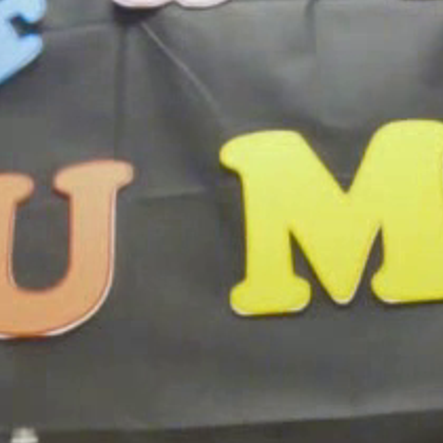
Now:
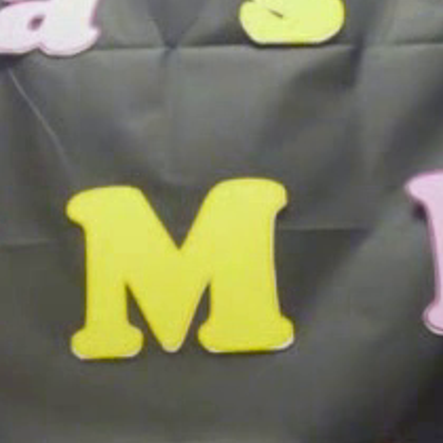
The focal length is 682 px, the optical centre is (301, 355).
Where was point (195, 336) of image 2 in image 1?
[368, 285]
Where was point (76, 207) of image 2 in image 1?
[231, 153]
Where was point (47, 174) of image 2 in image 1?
[194, 123]
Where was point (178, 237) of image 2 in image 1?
[344, 181]
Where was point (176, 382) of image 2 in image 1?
[346, 338]
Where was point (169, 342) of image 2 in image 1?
[340, 293]
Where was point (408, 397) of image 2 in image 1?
out of view
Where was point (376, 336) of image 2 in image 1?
out of view
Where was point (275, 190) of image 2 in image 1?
out of view
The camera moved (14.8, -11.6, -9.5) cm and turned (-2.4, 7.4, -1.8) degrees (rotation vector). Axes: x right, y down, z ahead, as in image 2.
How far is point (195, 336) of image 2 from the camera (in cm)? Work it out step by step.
In image 1: (368, 285)
Lens distortion: too large to triangulate
Estimated depth ≈ 104.2 cm
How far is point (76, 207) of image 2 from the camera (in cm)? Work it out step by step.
In image 1: (231, 153)
Lens distortion: too large to triangulate
Estimated depth ≈ 102.9 cm
